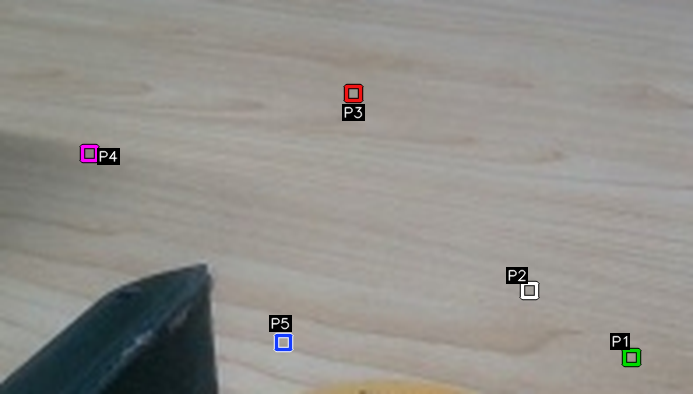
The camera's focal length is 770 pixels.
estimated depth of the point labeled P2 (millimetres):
207
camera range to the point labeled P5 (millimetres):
191
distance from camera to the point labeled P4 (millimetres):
278
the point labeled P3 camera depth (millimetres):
320
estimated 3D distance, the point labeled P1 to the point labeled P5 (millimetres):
87
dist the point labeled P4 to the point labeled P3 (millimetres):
104
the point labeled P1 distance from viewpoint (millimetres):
183
